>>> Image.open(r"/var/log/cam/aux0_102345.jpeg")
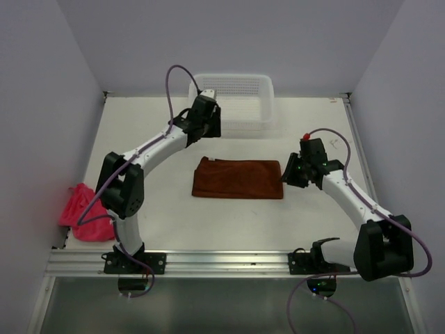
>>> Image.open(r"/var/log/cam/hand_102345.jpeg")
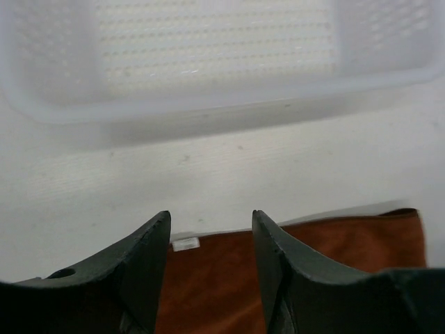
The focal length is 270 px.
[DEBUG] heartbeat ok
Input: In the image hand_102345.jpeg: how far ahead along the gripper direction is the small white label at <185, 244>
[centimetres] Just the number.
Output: 4.6
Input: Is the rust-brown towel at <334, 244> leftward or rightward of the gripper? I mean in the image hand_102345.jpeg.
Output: right
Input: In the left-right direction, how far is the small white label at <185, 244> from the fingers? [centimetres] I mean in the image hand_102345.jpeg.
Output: 3.4 left
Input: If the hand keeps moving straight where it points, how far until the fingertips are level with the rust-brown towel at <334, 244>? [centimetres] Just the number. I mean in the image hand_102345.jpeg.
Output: 5.5
